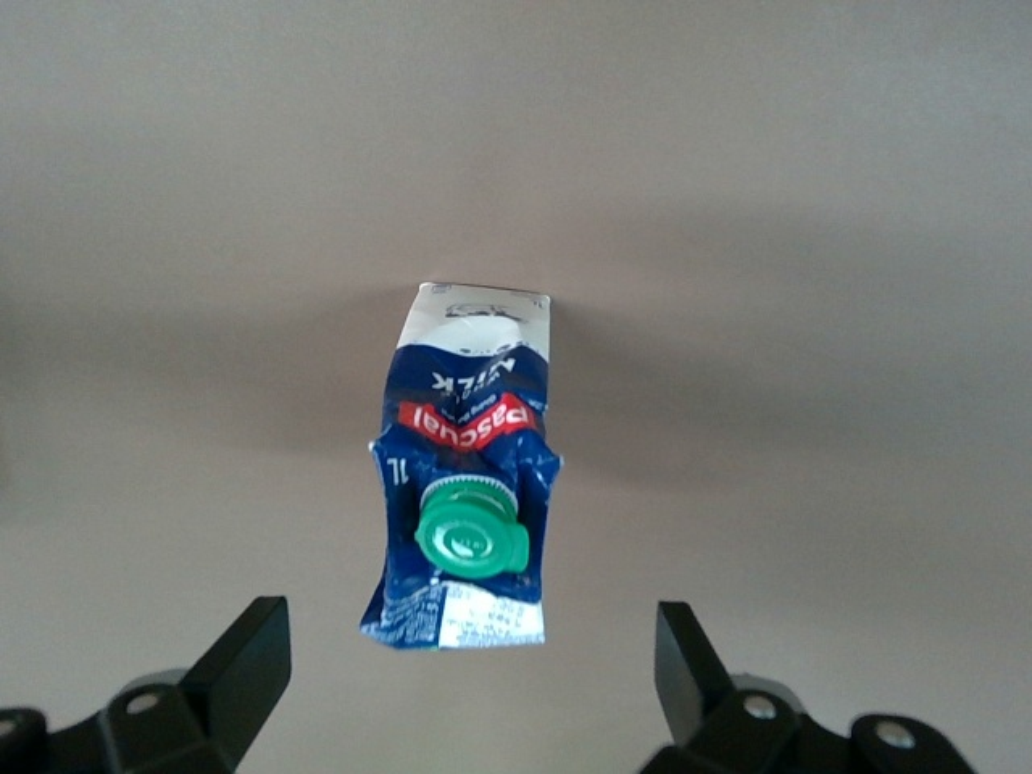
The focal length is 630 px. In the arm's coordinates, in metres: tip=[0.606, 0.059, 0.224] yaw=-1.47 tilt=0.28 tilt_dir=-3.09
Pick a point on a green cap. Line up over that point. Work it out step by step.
Green cap: pixel (471, 536)
Going straight down, the gripper lands at: (485, 541)
Error right in the picture ≈ -0.004 m
Error up in the picture ≈ 0.001 m
Picture right, in the arm's axes = (cos(yaw), sin(yaw)) = (cos(-1.47), sin(-1.47)) = (0.101, -0.995)
Picture up, in the arm's axes = (-sin(yaw), cos(yaw)) = (0.995, 0.101)
Move = error right × picture right + error up × picture up = -0.004 × (0.101, -0.995) + 0.001 × (0.995, 0.101) = (0.001, 0.004) m
Target = tip + move = (0.606, 0.059) + (0.001, 0.004) = (0.607, 0.063) m
Distance to move = √(0.001² + 0.004²) = 0.004 m
Lined up before the move (within 0.02 m)? 0.004 < 0.02, so yes
